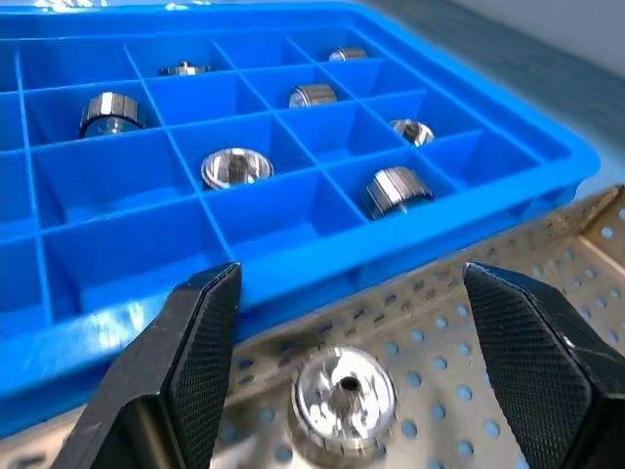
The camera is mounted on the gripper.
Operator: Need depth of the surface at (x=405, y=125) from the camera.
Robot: I'd say 233 mm.
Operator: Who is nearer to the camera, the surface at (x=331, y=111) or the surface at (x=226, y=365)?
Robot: The surface at (x=226, y=365) is closer.
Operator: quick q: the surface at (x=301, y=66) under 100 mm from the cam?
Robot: nope
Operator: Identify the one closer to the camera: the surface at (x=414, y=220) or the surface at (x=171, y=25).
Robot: The surface at (x=414, y=220), I think.
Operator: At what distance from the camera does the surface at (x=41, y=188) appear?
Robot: The depth is 150 mm.
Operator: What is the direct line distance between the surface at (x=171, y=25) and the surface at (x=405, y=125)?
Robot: About 155 mm.
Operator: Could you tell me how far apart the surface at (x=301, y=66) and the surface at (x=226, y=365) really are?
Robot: Straight line: 210 mm.
